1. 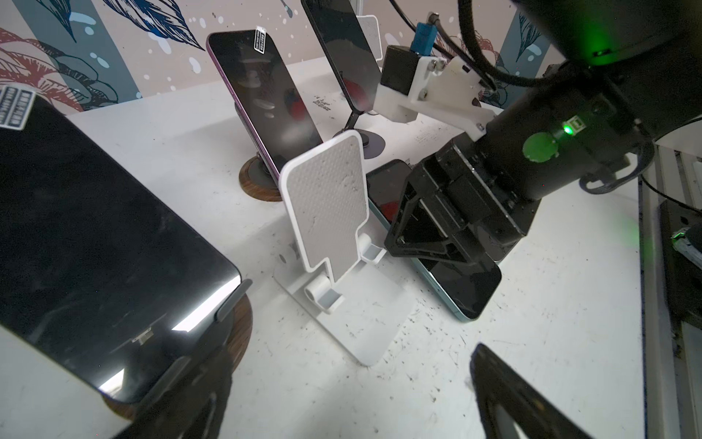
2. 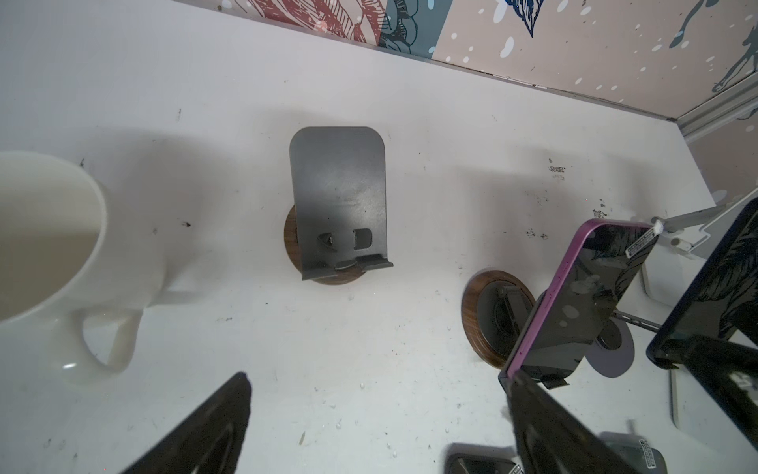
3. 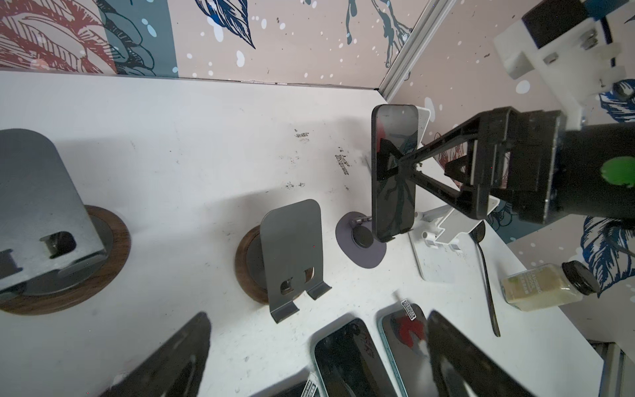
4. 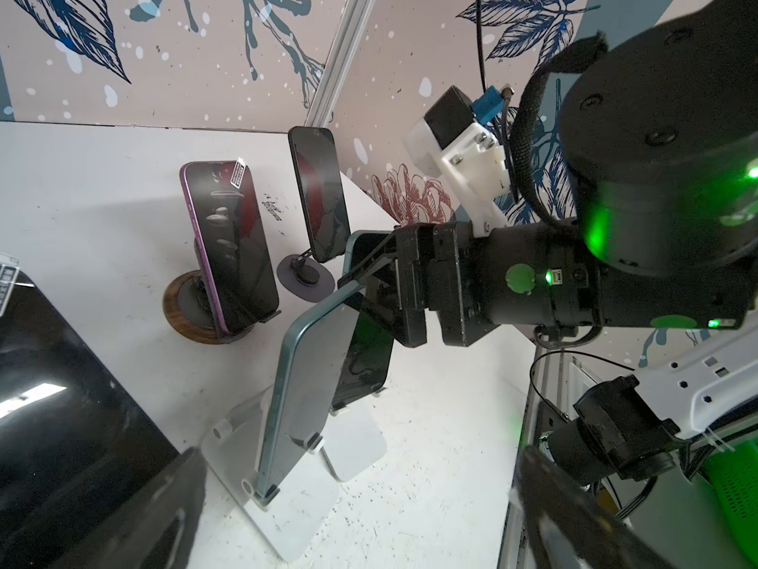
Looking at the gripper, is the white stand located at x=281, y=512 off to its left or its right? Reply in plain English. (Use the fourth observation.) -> Easy: left.
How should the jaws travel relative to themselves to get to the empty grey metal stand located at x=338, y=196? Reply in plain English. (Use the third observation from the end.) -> Approximately 2.6 centimeters left, 2.0 centimeters up and 12.6 centimeters forward.
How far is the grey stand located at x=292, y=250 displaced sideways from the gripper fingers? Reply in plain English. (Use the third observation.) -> Estimate: 2.1 centimeters left.
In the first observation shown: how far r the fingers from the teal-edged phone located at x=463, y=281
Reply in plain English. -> It's 15.2 centimeters.
